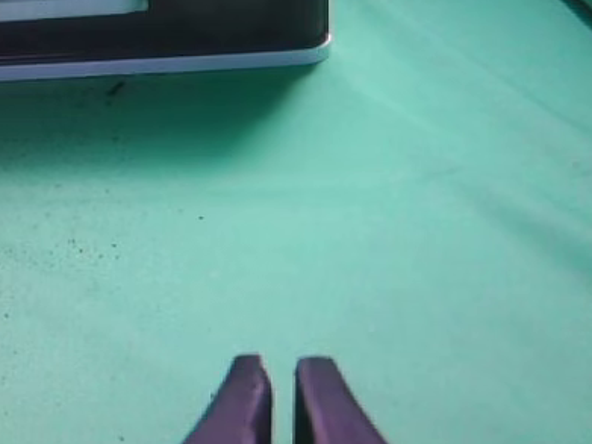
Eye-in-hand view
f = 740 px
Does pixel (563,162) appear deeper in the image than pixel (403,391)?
Yes

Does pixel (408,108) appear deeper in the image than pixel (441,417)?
Yes

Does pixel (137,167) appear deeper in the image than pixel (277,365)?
Yes

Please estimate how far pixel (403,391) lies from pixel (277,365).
5.2 cm

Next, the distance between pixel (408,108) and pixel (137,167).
17.0 cm

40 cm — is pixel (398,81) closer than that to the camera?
No

